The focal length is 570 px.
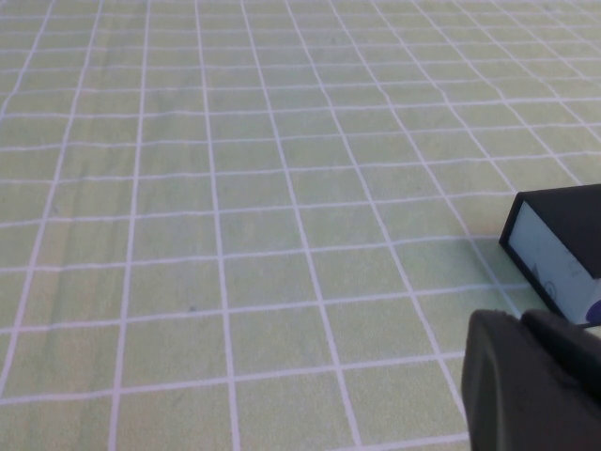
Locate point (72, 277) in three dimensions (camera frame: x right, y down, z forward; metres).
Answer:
(-0.116, 0.023, 0.295)

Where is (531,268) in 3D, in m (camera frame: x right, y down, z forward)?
(0.125, 0.019, 0.302)

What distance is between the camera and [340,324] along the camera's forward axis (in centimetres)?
27.9

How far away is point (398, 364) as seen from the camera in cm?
26.3

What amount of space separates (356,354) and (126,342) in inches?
4.22

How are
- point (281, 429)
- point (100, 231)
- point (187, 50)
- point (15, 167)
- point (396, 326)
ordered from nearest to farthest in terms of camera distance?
point (281, 429) < point (396, 326) < point (100, 231) < point (15, 167) < point (187, 50)

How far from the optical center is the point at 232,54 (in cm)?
51.7

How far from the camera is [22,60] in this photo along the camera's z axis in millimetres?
484

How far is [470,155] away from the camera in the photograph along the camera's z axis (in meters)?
0.403

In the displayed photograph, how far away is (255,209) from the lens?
0.345 m

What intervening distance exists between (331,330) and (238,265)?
65 millimetres

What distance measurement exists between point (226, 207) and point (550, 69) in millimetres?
350

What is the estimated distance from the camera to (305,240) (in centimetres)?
32.6

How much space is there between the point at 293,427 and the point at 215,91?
30.4 centimetres

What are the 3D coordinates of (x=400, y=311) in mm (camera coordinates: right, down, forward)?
(52, 40, 287)

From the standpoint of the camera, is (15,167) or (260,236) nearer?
(260,236)

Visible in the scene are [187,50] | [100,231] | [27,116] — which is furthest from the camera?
[187,50]

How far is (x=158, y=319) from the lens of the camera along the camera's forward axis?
276 mm

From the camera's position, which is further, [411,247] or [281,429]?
[411,247]

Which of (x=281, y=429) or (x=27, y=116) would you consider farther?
(x=27, y=116)

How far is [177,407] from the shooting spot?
0.240m

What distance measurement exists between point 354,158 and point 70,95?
0.742ft

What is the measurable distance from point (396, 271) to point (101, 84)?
11.55 inches
